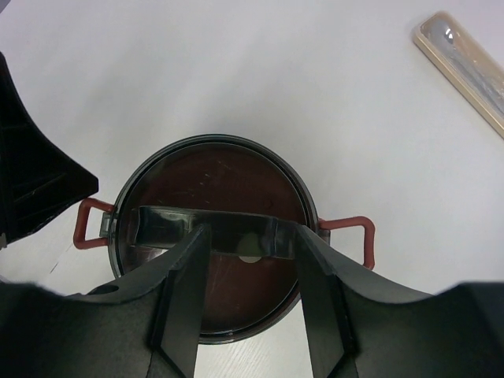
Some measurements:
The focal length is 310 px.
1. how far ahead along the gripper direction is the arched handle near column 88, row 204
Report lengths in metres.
Still 0.060 m.
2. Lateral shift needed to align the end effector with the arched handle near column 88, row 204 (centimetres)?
Approximately 12.3 cm to the left.
